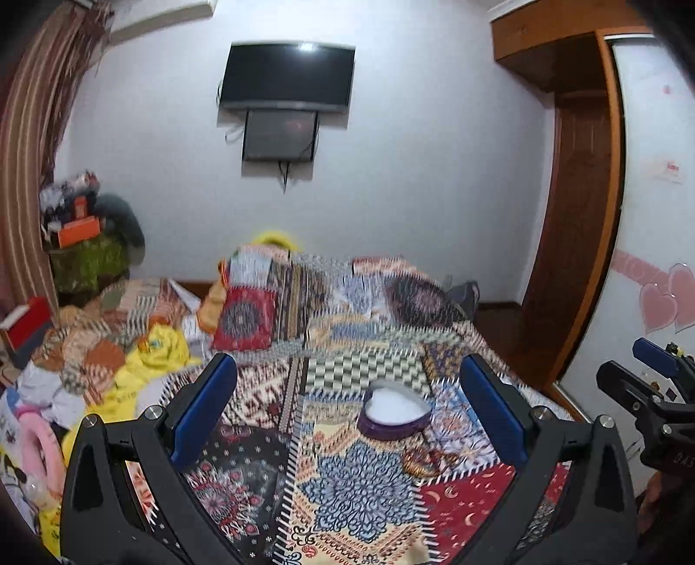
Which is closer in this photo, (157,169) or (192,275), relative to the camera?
(157,169)

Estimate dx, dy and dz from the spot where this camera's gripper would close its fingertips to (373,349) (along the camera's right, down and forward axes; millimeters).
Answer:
(46, 93, 348)

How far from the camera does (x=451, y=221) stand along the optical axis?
170.6cm

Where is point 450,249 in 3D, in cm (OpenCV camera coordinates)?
(72.5, -22.1, 179.0)

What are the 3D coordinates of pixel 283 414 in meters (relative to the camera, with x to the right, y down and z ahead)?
(-0.090, 0.187, 0.329)

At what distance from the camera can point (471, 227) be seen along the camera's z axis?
1.75m

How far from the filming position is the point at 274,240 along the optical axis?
153.3 centimetres

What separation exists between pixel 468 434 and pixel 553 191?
2.21m

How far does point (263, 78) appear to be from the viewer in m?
1.10

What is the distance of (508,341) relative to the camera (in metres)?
1.67

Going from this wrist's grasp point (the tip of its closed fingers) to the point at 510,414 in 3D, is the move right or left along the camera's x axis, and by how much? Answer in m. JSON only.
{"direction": "right", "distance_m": 0.053}

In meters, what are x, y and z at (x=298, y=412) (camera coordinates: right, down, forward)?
(-0.071, 0.187, 0.339)

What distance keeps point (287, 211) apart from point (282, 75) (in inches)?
32.04

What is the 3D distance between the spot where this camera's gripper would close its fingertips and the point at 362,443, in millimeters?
230

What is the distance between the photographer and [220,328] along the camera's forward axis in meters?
0.65

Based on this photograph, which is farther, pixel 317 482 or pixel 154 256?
pixel 154 256

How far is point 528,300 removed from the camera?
1924mm

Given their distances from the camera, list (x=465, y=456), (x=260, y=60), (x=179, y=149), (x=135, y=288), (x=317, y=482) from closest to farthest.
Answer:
(x=317, y=482), (x=465, y=456), (x=135, y=288), (x=260, y=60), (x=179, y=149)

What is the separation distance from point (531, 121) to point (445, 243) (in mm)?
1325

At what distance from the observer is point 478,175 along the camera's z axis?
1.60m

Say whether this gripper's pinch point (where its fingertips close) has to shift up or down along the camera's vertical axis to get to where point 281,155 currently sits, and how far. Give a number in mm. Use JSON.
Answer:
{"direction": "up", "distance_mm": 709}

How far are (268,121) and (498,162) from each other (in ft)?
5.14

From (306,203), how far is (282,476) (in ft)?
4.73

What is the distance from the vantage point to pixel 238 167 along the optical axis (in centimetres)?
134.1

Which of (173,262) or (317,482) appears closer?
(317,482)

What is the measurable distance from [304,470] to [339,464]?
0.04 meters

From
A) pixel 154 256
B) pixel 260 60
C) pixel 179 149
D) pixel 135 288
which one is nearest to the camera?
pixel 135 288
